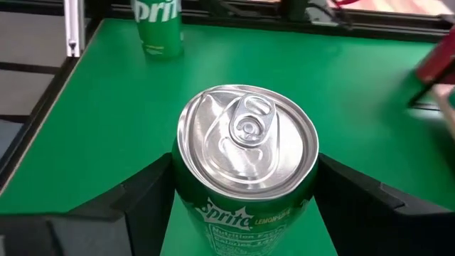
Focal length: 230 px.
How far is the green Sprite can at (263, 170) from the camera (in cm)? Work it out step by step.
Real span: about 5.4 cm
Opposite edges: (175, 170), (316, 170)
Apparent span = 316 - 175 = 141 px
Distance = focal length * real span / apparent span = 230 * 5.4 / 141 = 8.8 cm
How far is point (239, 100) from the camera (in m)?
0.099
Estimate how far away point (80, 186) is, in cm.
24.7
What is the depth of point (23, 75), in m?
0.336
